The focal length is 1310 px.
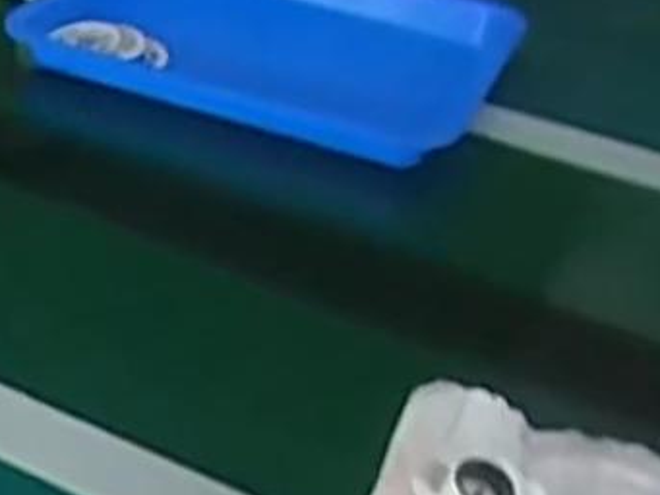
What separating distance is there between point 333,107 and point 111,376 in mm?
303

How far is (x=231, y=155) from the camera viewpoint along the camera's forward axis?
0.892 meters

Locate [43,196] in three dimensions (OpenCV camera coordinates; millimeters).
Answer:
(-239, -43, 1077)

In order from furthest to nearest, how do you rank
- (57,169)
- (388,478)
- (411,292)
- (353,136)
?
(57,169), (353,136), (411,292), (388,478)

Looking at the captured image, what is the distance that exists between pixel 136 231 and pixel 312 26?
220 millimetres

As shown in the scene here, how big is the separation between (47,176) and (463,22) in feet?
1.176

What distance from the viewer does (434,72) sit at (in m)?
0.974

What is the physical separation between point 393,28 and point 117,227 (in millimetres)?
274

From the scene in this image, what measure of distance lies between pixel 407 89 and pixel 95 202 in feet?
0.831

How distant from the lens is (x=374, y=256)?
843 mm

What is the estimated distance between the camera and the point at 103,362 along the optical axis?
107.2cm

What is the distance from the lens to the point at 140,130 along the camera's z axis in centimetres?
92.3

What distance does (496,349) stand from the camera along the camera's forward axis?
794 mm

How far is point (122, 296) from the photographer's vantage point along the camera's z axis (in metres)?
1.020

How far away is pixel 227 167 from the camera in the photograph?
2.941ft

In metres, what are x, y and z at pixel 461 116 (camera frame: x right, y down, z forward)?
(0.088, -0.089, 0.901)

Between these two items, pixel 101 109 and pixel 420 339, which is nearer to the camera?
pixel 420 339

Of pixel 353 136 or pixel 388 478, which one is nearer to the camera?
pixel 388 478

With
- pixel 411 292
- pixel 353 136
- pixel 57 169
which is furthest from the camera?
pixel 57 169

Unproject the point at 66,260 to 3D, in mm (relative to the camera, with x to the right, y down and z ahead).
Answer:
(-219, 11, 1075)

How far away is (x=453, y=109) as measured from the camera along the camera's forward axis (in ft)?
2.996

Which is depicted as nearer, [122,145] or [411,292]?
[411,292]

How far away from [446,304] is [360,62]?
26.0cm
